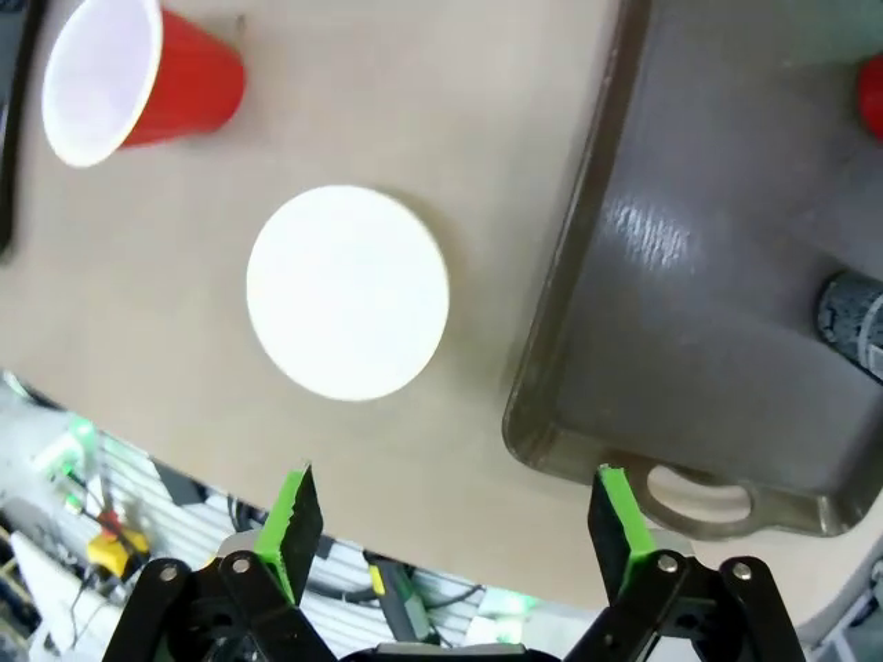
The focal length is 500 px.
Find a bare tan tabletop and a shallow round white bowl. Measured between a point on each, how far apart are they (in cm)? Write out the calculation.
Bare tan tabletop: pixel (455, 111), depth: about 26.0 cm
Shallow round white bowl: pixel (348, 293), depth: about 25.0 cm
Offset in the image plane: about 11.8 cm
Depth offset = 26.0 - 25.0 = 1.0 cm
Straight-line distance = sqrt(offset in the image plane^2 + depth offset^2) = sqrt(11.8^2 + 1.0^2) = 11.8 cm
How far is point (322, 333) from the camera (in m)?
0.259
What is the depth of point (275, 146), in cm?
28.4
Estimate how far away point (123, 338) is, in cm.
35.4
